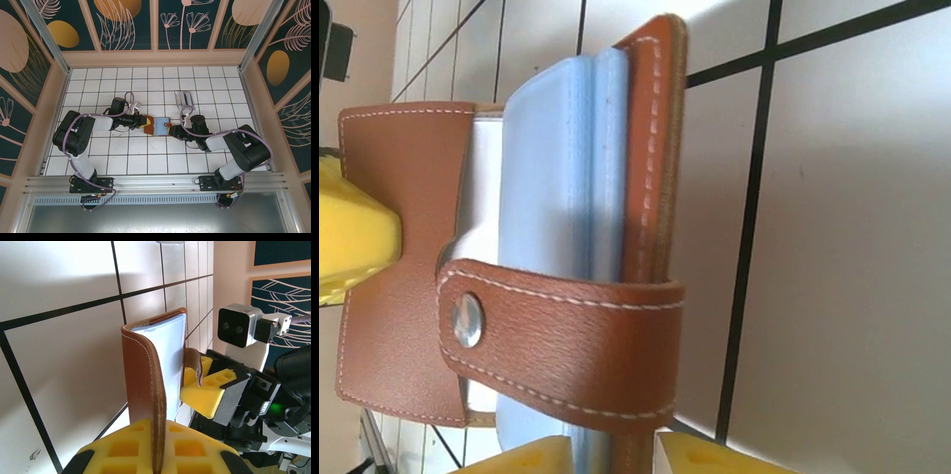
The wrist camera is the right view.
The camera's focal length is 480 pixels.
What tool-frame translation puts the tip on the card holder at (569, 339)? 7 millimetres left; 33 millimetres up; 8 millimetres back
